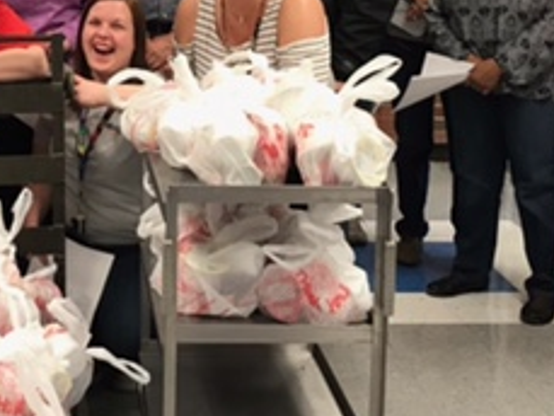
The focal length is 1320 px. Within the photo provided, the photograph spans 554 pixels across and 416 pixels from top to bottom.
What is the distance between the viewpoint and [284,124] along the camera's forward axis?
8.15 feet

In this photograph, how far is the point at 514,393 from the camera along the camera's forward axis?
3718 millimetres

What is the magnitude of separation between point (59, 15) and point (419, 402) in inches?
55.6

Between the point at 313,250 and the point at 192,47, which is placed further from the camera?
the point at 192,47

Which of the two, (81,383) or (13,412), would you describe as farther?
(81,383)

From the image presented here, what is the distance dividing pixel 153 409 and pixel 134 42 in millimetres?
868

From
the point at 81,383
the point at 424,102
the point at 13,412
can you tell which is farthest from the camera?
the point at 424,102

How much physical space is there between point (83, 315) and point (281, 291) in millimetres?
585

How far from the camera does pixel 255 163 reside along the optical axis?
7.96 ft

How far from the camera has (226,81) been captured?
2.61 m

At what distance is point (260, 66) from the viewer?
2.73 metres

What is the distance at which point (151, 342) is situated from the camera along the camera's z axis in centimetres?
330

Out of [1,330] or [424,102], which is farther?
[424,102]

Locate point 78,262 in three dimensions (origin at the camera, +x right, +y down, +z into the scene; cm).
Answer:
(-45, 13, 301)

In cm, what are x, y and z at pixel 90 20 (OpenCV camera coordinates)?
(-44, -45, 311)

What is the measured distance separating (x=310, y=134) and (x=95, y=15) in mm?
882

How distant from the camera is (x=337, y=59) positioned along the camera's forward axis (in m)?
3.86

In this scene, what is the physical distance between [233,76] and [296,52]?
0.45m

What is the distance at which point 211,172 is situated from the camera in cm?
240

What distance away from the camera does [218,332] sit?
2.51 meters

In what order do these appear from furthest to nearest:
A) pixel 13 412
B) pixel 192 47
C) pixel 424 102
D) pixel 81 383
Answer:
pixel 424 102, pixel 192 47, pixel 81 383, pixel 13 412

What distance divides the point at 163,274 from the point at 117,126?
75cm

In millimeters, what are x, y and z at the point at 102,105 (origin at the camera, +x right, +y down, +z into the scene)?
(-390, -230, 2938)
